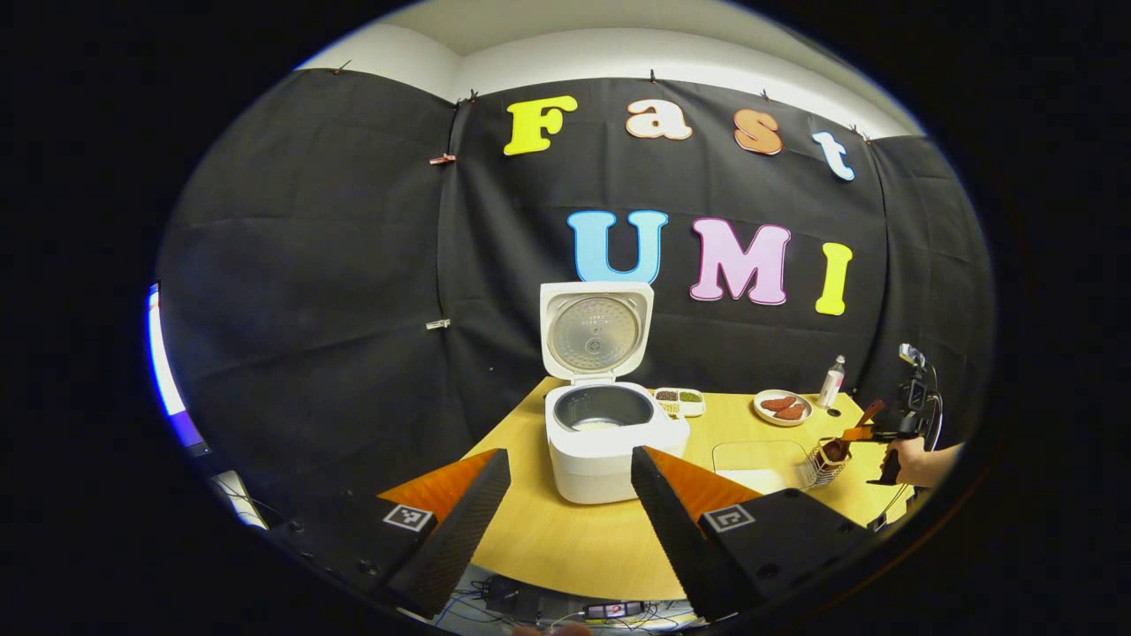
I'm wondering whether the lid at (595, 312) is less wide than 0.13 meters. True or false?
false
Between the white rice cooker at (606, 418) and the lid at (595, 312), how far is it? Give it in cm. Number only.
28.8
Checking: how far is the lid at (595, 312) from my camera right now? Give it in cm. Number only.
57.3
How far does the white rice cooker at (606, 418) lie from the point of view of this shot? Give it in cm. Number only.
63.0
